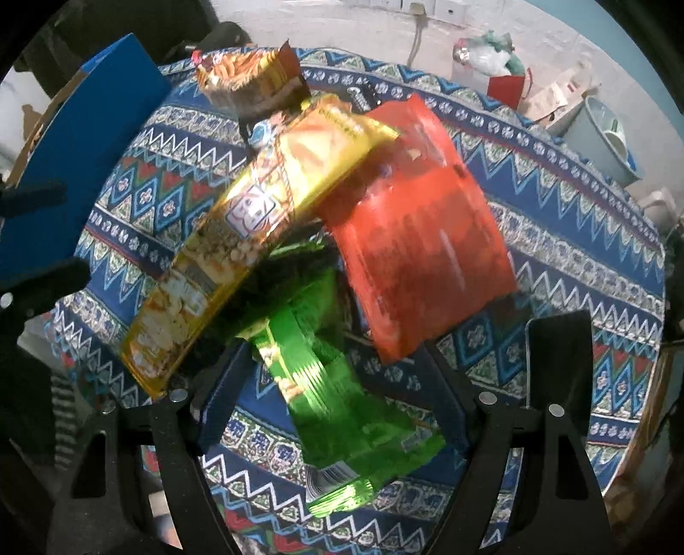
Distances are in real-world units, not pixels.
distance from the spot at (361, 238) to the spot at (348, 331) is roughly 61 mm
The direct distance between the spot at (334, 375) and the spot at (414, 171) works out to 116 mm.
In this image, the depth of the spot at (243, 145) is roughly 196 mm.
